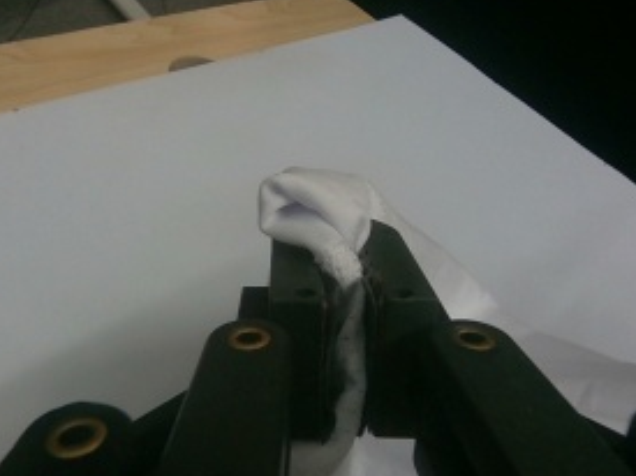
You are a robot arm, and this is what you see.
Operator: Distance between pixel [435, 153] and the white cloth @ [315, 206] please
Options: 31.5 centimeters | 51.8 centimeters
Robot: 31.5 centimeters
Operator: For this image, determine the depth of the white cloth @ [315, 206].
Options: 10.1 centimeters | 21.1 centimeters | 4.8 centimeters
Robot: 10.1 centimeters
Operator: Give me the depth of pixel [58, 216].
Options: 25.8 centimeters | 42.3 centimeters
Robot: 25.8 centimeters
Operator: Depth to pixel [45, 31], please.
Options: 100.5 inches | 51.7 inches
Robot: 51.7 inches
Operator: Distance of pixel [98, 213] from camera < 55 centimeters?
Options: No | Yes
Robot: Yes
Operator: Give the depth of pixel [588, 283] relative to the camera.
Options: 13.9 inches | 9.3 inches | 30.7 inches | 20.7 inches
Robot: 13.9 inches
